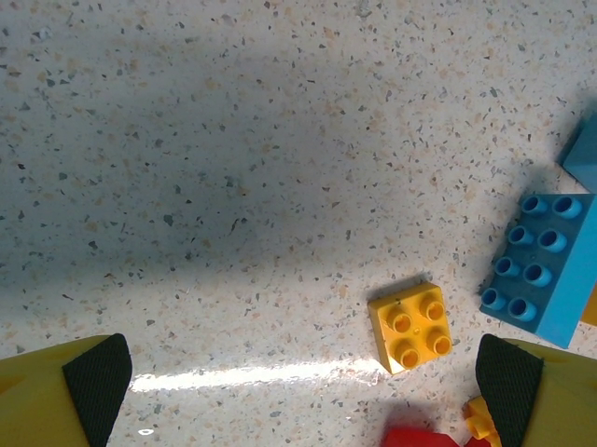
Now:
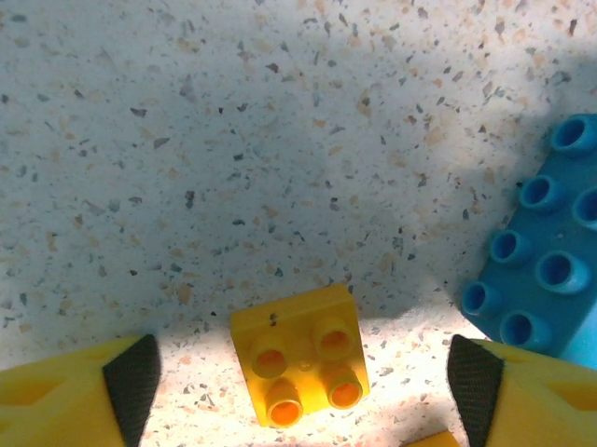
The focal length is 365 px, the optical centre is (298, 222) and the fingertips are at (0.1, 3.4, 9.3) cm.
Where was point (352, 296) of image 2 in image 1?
[438, 286]
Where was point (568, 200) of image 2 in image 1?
[535, 238]
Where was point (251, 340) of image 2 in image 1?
[387, 313]
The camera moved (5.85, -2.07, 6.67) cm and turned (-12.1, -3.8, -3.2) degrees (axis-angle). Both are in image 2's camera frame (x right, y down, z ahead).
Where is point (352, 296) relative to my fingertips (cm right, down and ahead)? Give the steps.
In image 1: (438, 286)
Lens distortion: small
Without the rotation = (438, 286) rotated by (12.1, 3.8, 3.2) degrees = (462, 217)
Parallax in x = 462 - 352 = 110 px
Pixels from centre = 462 - 298 = 164 px
Depth = (focal length * move right - pixels from centre * move ahead) / parallax = (365 * 5.85 - 164 * 6.67) / 110 = (2135.25 - 1093.88) / 110 = 1041.37 / 110 = 9.5 cm
Right of the camera = (x - centre x) * depth / focal length = (352 - 298) * 9.5 / 365 = 1.4 cm
Down from the camera = (y - centre y) * depth / focal length = (296 - 222) * 9.5 / 365 = 1.9 cm
Offset = (right, down, depth) - fingertips = (1.4, 1.9, 9.5) - (0.1, 3.4, 9.3) = (1.3, -1.5, 0.2) cm
Between the fingers? maybe
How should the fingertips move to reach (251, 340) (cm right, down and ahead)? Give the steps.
In image 1: (387, 313)
Lens distortion: small
Without the rotation = (387, 313) rotated by (12.1, 3.8, 3.2) degrees = (407, 240)
Parallax in x = 407 - 251 = 156 px
Pixels from centre = 407 - 298 = 109 px
Depth = (focal length * move right - pixels from centre * move ahead) / parallax = (365 * 5.85 - 109 * 6.67) / 156 = (2135.25 - 727.03) / 156 = 1408.22 / 156 = 9.0 cm
Right of the camera = (x - centre x) * depth / focal length = (251 - 298) * 9.0 / 365 = -1.2 cm
Down from the camera = (y - centre y) * depth / focal length = (340 - 222) * 9.0 / 365 = 2.9 cm
Offset = (right, down, depth) - fingertips = (-1.2, 2.9, 9.0) - (0.1, 3.4, 9.3) = (-1.3, -0.5, -0.3) cm
Between the fingers? yes
